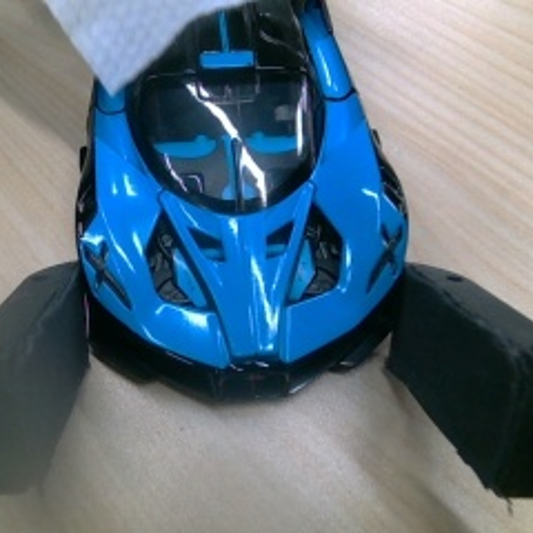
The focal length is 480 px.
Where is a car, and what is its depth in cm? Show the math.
Position in the image: (240, 205)
Opposite edges: (76, 224), (398, 181)
Apparent size = √((398 - 76)² + (224 - 181)²) = 325 px
Real size ≈ 6.0 cm
Depth = focal length · real size / apparent size = 480 · 6.0 / 325 = 8.9 cm
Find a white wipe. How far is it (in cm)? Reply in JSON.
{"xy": [121, 29], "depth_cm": 11.1}
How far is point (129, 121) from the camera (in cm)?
9.4
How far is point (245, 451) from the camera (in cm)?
9.6
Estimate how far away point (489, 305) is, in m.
0.07
